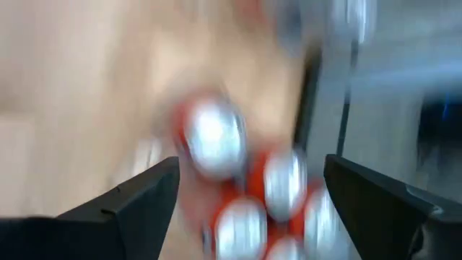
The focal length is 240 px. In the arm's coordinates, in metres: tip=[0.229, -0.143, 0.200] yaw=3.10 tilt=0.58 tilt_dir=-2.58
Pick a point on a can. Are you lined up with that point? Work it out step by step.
Can: at (276, 184)
Spot straight below the gripper: (158, 138)
Gap right in the picture ≈ 0.086 m
Gap up in the picture ≈ -0.038 m
Picture right, in the arm's axes = (cos(yaw), sin(yaw)) = (cos(3.10), sin(3.10)) = (-0.999, 0.042)
Picture up, in the arm's axes = (-sin(yaw), cos(yaw)) = (-0.042, -0.999)
Move = gap right × picture right + gap up × picture up = 0.086 × (-0.999, 0.042) + (-0.038) × (-0.042, -0.999) = (-0.084, 0.042) m
New position = tip + move = (0.229, -0.143) + (-0.084, 0.042) = (0.145, -0.101) m
Distance to move = √((-0.084)² + 0.042²) = 0.094 m
Lined up (within 0.02 m)? 0.094 ≥ 0.02, so no
